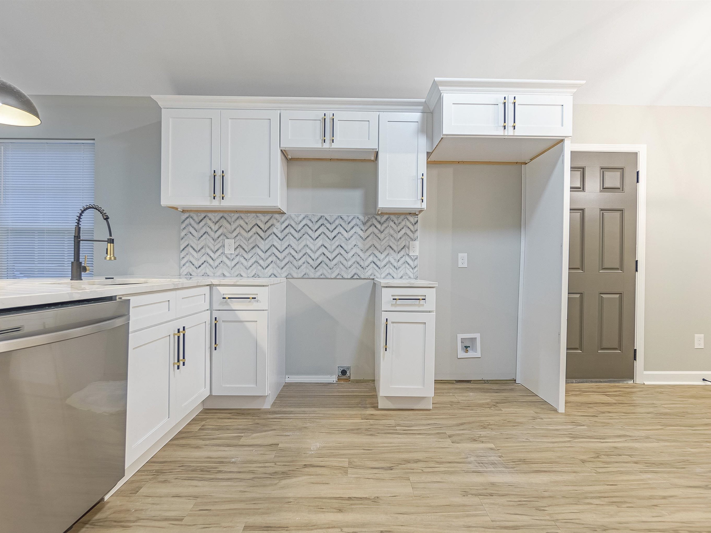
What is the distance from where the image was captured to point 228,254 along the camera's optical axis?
3.05 metres

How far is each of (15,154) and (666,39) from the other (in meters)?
5.27

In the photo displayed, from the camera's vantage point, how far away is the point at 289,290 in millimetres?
3101

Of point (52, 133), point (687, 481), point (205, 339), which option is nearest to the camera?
point (687, 481)

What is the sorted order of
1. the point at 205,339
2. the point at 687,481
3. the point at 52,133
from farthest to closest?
the point at 52,133
the point at 205,339
the point at 687,481

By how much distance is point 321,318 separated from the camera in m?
3.09

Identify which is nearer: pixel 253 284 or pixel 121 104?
pixel 253 284

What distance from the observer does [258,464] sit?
178 cm

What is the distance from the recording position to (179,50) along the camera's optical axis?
2731 millimetres

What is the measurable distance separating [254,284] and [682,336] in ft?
12.1

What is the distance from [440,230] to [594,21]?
72.5 inches

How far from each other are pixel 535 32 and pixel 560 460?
112 inches

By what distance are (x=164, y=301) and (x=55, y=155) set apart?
7.44 feet

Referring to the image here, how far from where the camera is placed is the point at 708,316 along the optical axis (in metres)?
3.11

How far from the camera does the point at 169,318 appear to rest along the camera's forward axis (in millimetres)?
1880

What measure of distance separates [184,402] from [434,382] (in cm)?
192

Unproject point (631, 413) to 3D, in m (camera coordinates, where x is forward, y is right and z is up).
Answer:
(2.43, 1.91, -1.02)

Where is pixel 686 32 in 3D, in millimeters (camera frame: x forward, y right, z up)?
(2634, 2491, 1761)

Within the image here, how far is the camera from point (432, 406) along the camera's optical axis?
8.33 feet

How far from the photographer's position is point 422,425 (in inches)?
88.2

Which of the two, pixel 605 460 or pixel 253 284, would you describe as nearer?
pixel 605 460

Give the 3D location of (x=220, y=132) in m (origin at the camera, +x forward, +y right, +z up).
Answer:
(2.67, -1.00, 0.99)
